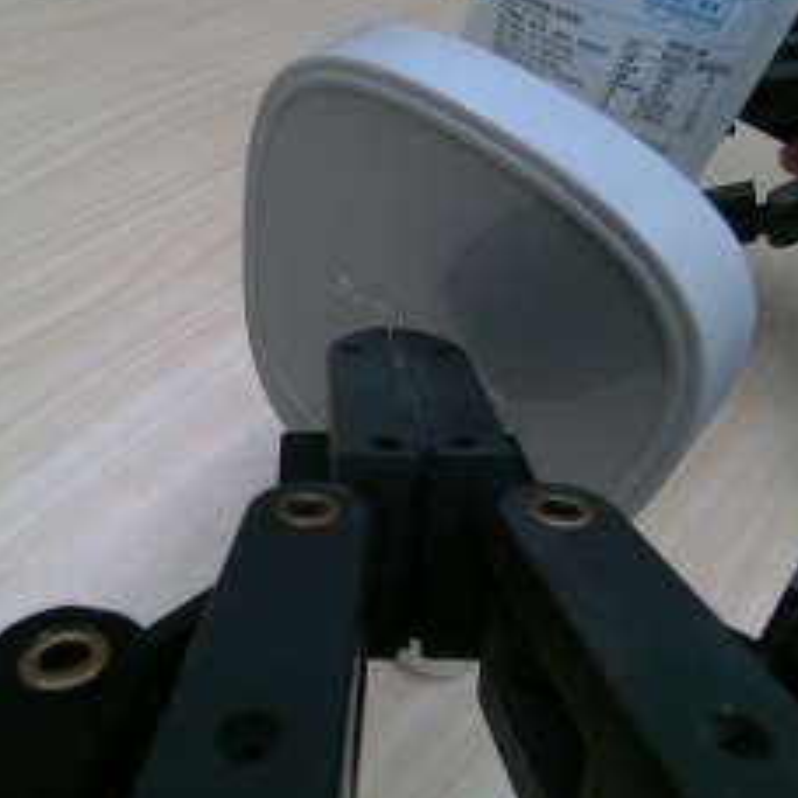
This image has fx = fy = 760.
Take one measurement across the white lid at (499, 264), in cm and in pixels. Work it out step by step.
Actual span ≈ 7.4 cm
Edges: (247, 200), (749, 328)
Apparent span = √((749 − 247)² + (328 − 200)²) = 518 px
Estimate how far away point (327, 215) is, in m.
0.109
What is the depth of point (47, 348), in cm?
28.2
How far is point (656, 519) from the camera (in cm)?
27.6
